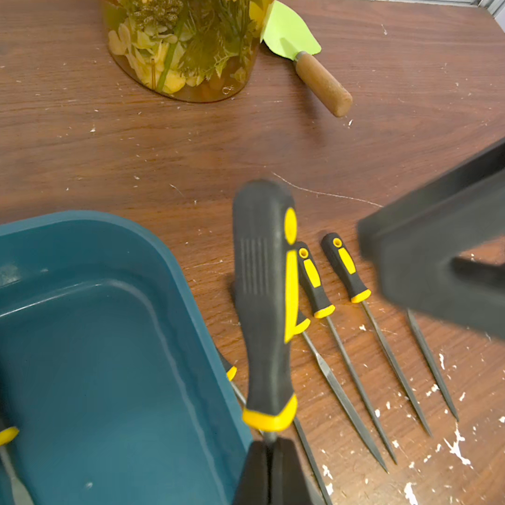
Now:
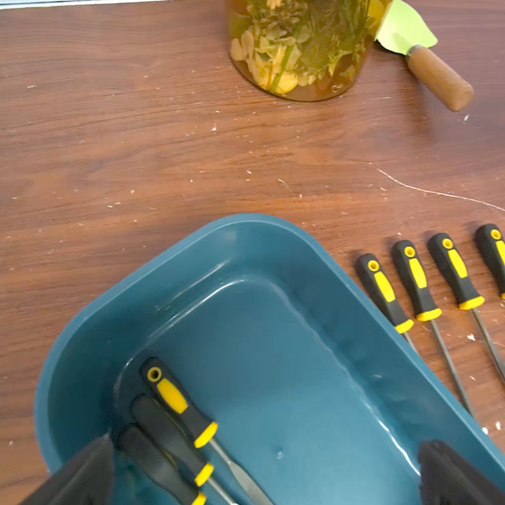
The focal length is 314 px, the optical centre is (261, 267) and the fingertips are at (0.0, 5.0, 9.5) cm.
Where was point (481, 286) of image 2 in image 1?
[367, 279]
